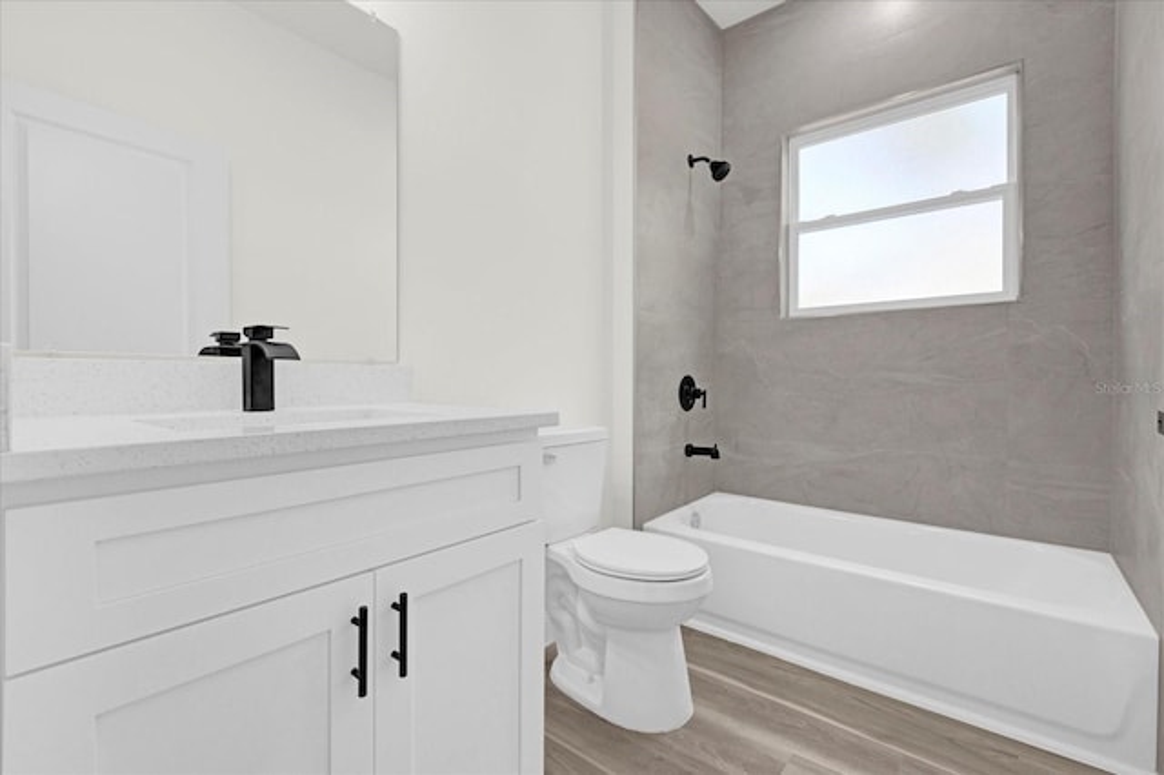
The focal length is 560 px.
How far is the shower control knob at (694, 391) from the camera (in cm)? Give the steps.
Endpoints: (688, 374), (688, 412)
Actual size ≈ 17.6 cm
Size in pixels = 412 − 374 = 38 px
Depth = focal length × actual size / size in pixels = 560 × 17.6 / 38 = 259.4 cm
